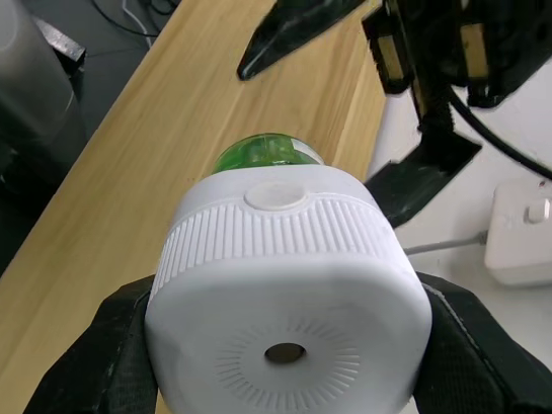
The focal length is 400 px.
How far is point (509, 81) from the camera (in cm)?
13.5
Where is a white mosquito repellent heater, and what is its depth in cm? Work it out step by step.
Location: (289, 318)
Opposite edges: (149, 304), (428, 304)
Size in pixels = 428 - 149 = 279 px
Physical size ~ 5.1 cm
Depth = focal length * physical size / size in pixels = 400 * 5.1 / 279 = 7.3 cm
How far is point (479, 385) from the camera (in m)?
0.060
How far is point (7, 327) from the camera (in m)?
0.283
